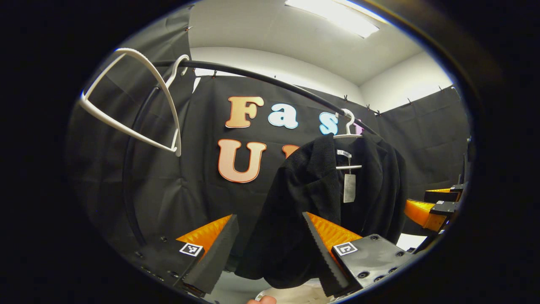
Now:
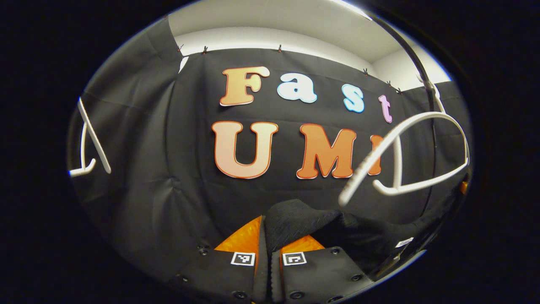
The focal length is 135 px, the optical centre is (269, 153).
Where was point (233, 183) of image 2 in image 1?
[230, 185]
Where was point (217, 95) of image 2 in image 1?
[223, 118]
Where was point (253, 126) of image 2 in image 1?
[248, 145]
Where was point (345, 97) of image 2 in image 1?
[321, 123]
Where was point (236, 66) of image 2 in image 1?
[239, 94]
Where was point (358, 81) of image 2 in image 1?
[336, 108]
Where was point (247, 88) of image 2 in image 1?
[246, 114]
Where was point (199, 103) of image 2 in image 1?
[209, 122]
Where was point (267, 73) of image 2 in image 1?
[262, 103]
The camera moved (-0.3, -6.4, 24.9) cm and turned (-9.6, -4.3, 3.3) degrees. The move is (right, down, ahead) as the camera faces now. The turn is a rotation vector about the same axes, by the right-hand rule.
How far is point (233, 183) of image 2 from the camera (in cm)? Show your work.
Match in image 1: (230, 185)
Lens distortion: too large to triangulate
Estimated depth: about 69.0 cm
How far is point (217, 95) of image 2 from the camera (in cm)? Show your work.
Match in image 1: (223, 118)
Lens distortion: too large to triangulate
Estimated depth: about 65.4 cm
